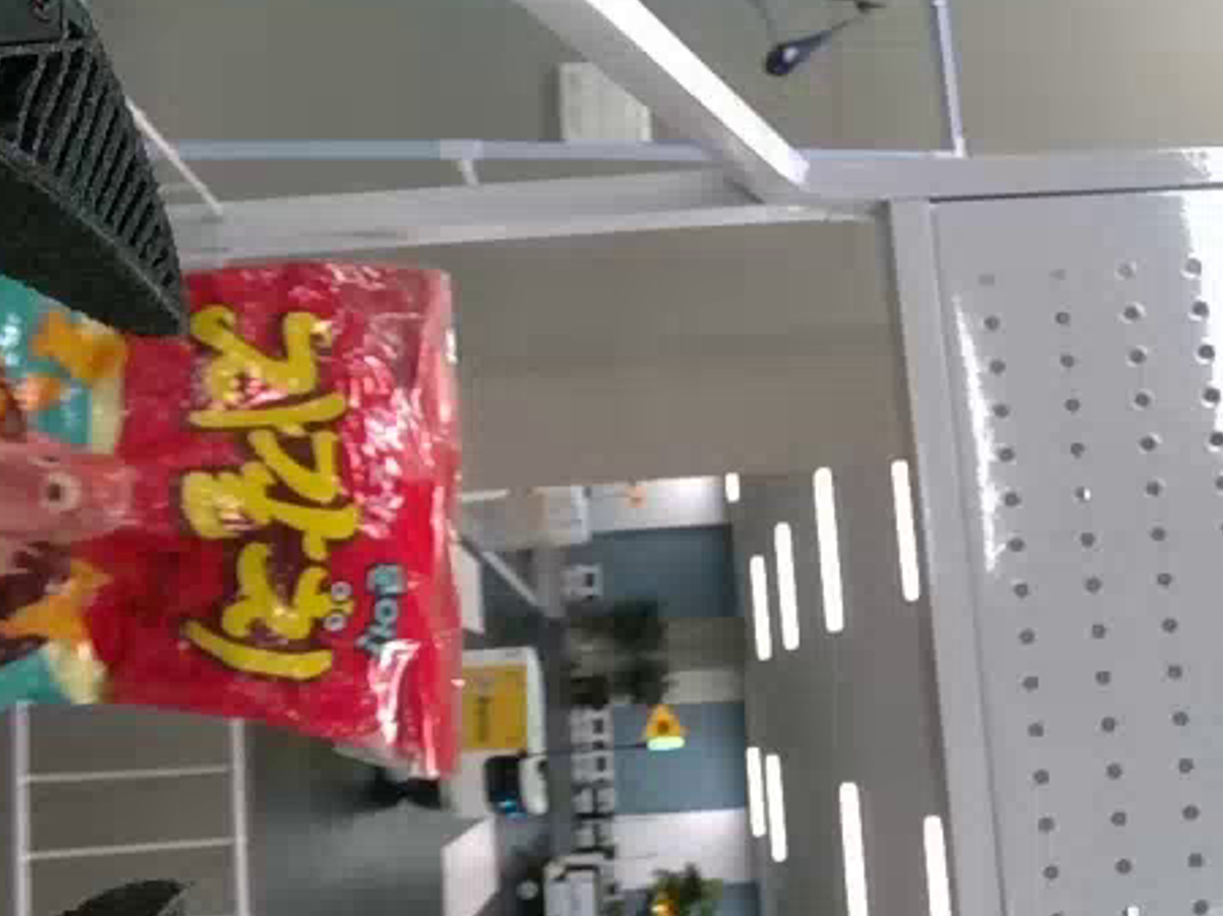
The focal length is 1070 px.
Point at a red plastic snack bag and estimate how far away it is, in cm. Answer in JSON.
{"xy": [278, 588], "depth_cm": 30.6}
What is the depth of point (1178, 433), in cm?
37.5
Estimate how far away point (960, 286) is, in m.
0.381
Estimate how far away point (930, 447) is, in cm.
37.5
